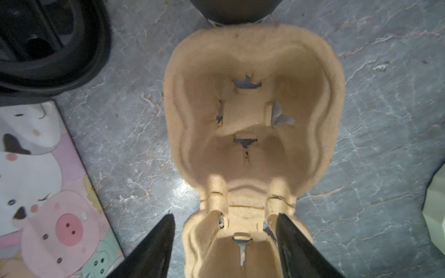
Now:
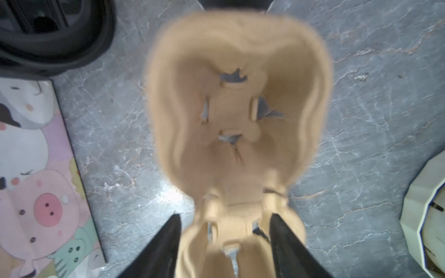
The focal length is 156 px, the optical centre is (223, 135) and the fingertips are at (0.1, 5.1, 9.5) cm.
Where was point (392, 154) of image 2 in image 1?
[415, 145]
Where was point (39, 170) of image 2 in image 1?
[55, 193]
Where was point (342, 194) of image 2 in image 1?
[361, 189]
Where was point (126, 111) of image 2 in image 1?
[133, 124]
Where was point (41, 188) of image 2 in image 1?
[59, 210]
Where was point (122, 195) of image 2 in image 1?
[138, 206]
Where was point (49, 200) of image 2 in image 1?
[69, 220]
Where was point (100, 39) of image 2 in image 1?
[97, 53]
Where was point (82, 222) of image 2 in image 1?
[103, 235]
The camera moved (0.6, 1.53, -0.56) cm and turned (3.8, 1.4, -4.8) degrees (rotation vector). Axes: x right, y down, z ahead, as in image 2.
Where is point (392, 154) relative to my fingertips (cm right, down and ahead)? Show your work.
In image 1: (415, 145)
Lens distortion: small
Corrected for the turn = (415, 145) rotated by (-3.8, -1.4, 4.8) degrees = (406, 171)
Disparity in y = 171 - 154 = 17 px
Pixels from centre = 171 - 135 = 36 px
Depth = (focal length × move down - pixels from centre × move ahead) / disparity = (156 × 1.53 - 36 × (-0.56)) / 17 = (238.68 - (-20.16)) / 17 = 258.84 / 17 = 15.2 cm
Right of the camera ≈ 16.5 cm
Down from the camera ≈ 1.7 cm
Offset = (right, down, depth) - fingertips = (16.5, 1.7, 15.2) - (0.1, 5.1, 9.5) = (16.4, -3.4, 5.7) cm
Would closing now pinch that exact spot? no
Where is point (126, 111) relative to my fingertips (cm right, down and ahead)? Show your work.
In image 1: (133, 124)
Lens distortion: small
Corrected for the turn = (133, 124) rotated by (-3.8, -1.4, 4.8) degrees = (129, 127)
Disparity in y = 127 - 111 = 16 px
Pixels from centre = 127 - 135 = -8 px
Depth = (focal length × move down - pixels from centre × move ahead) / disparity = (156 × 1.53 - (-8) × (-0.56)) / 16 = (238.68 - 4.48) / 16 = 234.2 / 16 = 14.6 cm
Right of the camera ≈ -9.0 cm
Down from the camera ≈ -2.1 cm
Offset = (right, down, depth) - fingertips = (-9.0, -2.1, 14.6) - (0.1, 5.1, 9.5) = (-9.1, -7.2, 5.1) cm
Would closing now pinch that exact spot? no
